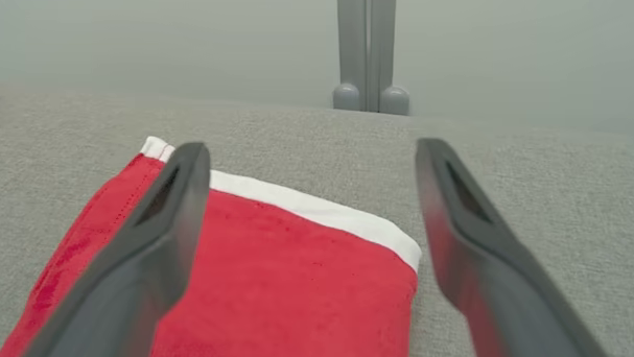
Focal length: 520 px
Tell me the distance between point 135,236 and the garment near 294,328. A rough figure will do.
142 millimeters

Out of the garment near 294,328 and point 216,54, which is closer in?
The garment near 294,328

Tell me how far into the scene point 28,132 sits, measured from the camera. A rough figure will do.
412 millimeters

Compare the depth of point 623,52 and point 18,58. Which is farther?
Point 18,58

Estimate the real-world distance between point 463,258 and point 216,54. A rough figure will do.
722 millimeters

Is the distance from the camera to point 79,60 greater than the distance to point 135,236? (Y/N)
Y

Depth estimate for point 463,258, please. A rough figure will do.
85 millimeters

